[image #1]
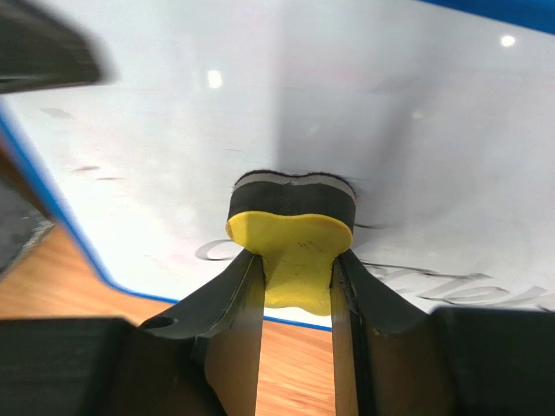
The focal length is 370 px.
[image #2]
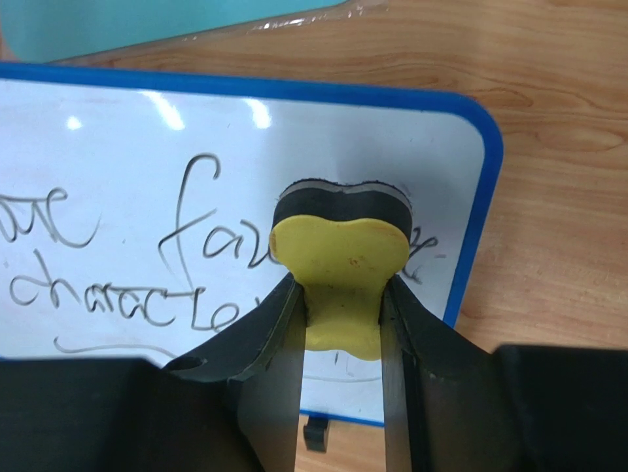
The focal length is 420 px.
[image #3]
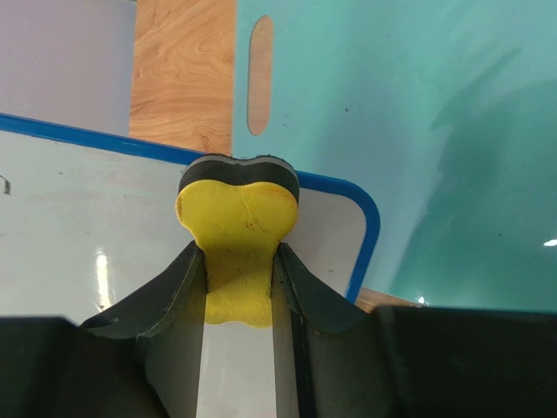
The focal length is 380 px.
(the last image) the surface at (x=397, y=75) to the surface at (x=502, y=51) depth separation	3 centimetres
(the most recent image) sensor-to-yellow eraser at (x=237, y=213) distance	11 centimetres
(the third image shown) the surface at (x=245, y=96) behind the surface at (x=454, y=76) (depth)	13 centimetres
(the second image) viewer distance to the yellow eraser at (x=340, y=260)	12 centimetres
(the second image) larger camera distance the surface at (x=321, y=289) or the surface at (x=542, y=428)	the surface at (x=321, y=289)
